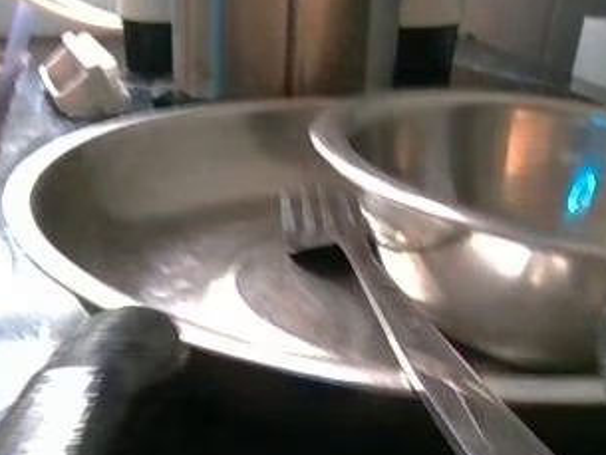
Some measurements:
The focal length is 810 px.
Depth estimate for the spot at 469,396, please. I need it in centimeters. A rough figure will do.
11 centimeters

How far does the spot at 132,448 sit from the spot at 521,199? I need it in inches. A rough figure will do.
7 inches

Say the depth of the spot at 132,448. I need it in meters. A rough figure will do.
0.07 meters

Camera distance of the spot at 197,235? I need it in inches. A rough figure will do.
9 inches

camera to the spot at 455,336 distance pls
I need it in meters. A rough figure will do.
0.18 meters

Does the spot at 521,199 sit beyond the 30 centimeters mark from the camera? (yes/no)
no

